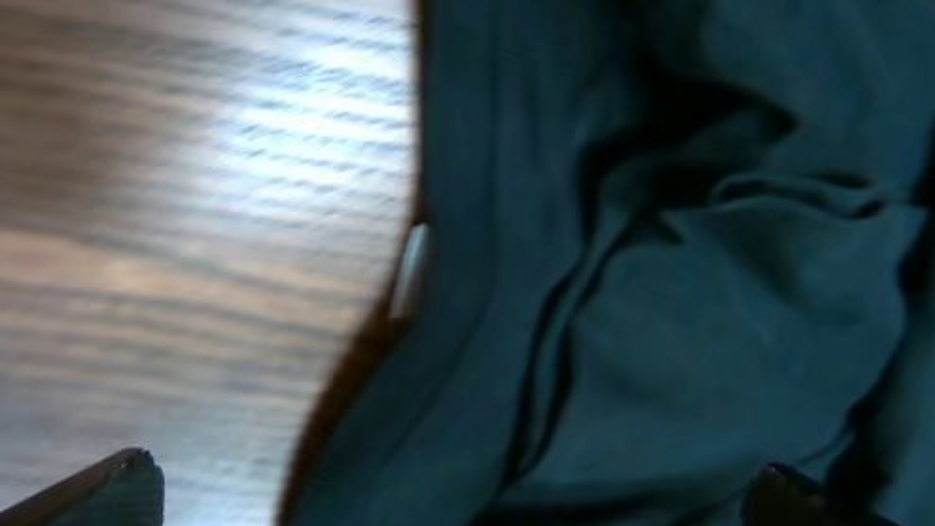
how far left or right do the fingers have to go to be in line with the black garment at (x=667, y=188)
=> Right: 6.2 cm.
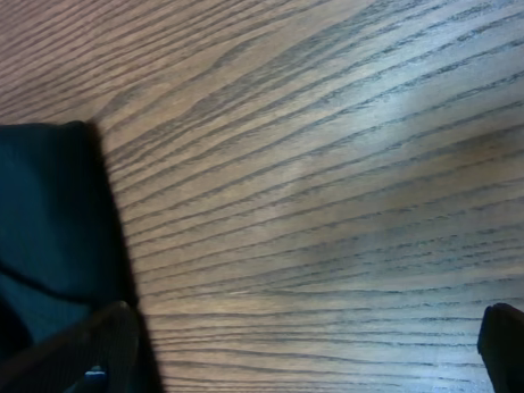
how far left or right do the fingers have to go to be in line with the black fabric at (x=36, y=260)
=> Left: 14.6 cm.
